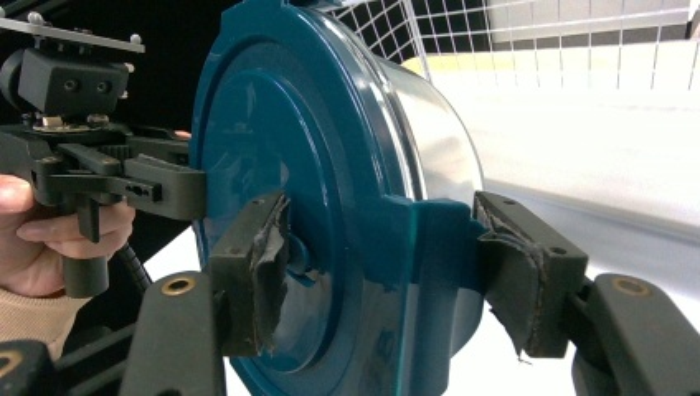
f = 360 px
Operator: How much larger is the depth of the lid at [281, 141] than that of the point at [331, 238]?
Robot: 2.0cm
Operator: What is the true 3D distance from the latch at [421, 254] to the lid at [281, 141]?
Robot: 5.9cm
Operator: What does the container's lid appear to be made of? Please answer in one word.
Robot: Plastic
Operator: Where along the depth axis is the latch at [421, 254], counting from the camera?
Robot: 6.9cm
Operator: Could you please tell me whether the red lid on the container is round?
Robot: It's round, but teal-blue, not red.
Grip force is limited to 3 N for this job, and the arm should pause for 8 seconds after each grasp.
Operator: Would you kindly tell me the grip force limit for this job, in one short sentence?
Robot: The grip force limit is 3 N.
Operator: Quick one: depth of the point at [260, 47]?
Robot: 12.0cm
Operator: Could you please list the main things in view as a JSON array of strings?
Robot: ["round container with a lid", "gripper fingers", "second gripper", "hand", "wire grid"]
